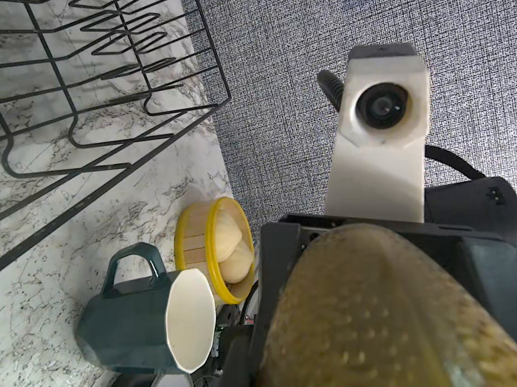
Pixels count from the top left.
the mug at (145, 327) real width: 11.7 cm
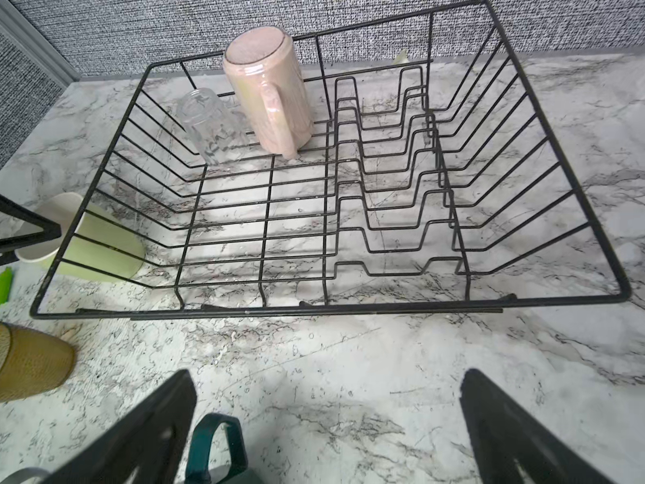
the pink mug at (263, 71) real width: 7.9 cm
